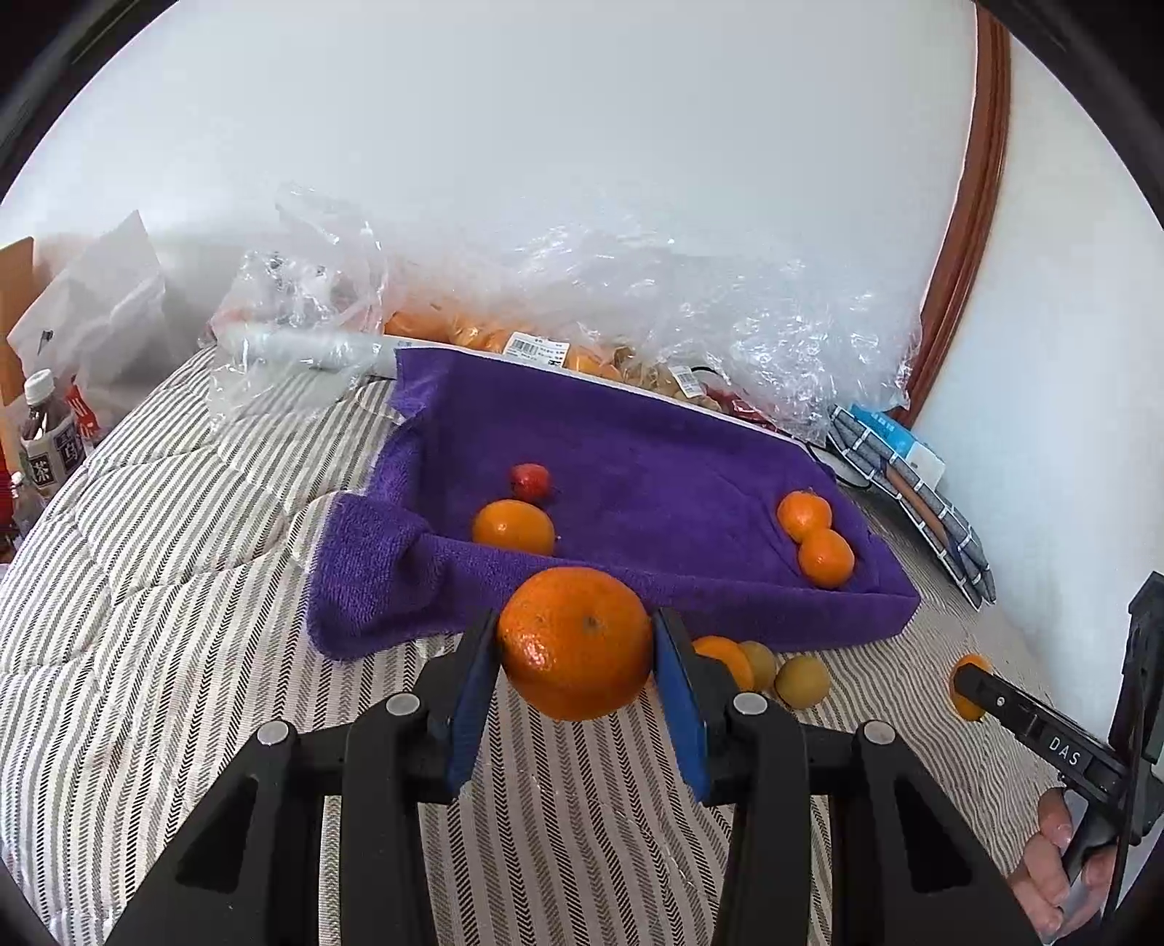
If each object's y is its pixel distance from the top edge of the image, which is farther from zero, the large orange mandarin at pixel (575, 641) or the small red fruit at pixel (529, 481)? The large orange mandarin
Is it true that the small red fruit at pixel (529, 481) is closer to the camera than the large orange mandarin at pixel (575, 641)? No
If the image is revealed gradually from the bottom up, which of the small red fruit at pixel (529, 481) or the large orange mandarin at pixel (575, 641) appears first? The large orange mandarin
